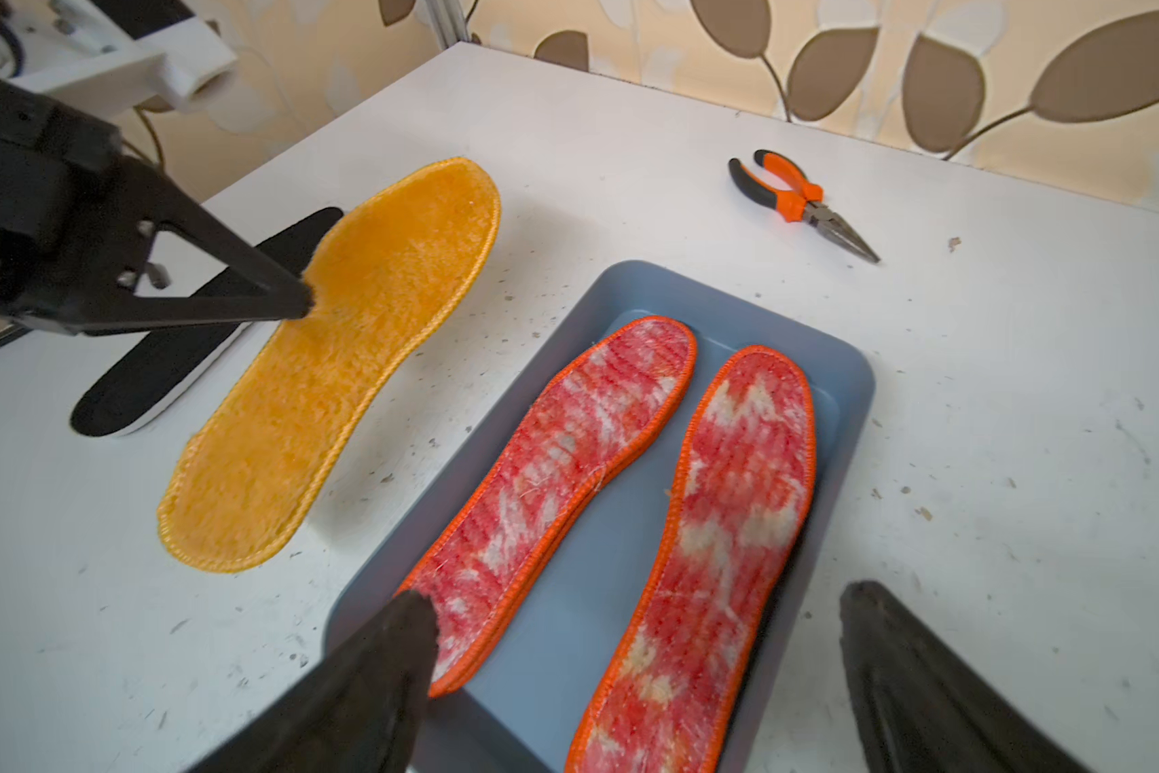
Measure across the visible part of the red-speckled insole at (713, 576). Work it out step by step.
Real span ≈ 5.5 cm
Endpoints: (658, 556), (767, 596)
Apparent span = √((767 - 658)² + (596 - 556)²) = 116 px
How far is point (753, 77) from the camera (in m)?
0.504
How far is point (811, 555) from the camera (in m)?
0.236
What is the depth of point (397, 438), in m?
0.305
